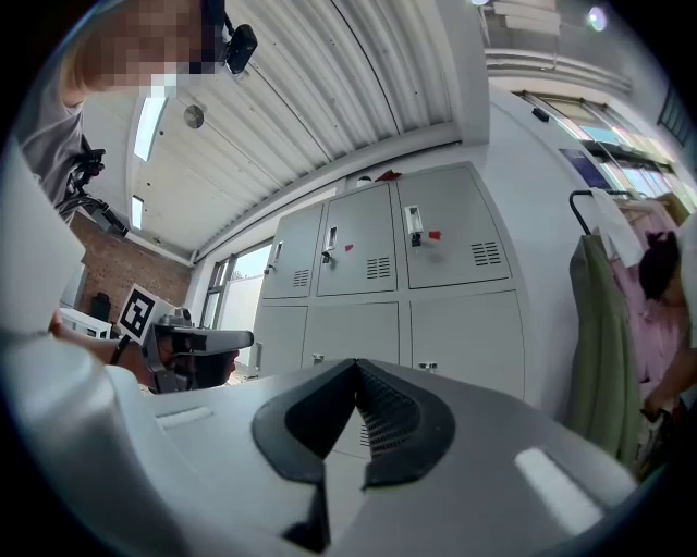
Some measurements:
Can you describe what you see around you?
I'm in a bright room with a white ridged ceiling, facing a bank of grey metal storage units against a white wall. Clothes hang on a rack at the right, with a person beside them, and another gripper device with a black-and-white marker is at the left. My own dark gripper fingertips are at the bottom of the view.
I need to know which is nearer the camera, the point at (303,231) or the locker @ (381,284).
For the point at (303,231) versus the locker @ (381,284), closer to the camera is the locker @ (381,284).
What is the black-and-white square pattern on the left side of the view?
A fiducial marker tag
How far is the point at (289,202) from where the picture was taken, in m?
The picture puts the point at (289,202) at a depth of 1.85 metres.
please estimate depth for the point at (362,223)
Give it in m.
The estimated depth of the point at (362,223) from the camera is 0.55 metres.
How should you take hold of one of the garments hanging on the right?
Pinch the fabric gently, without tugging.
how far between the locker @ (381,284) and the point at (362,223)
Give it in m.
The segment joining the locker @ (381,284) and the point at (362,223) has a length of 0.23 metres.
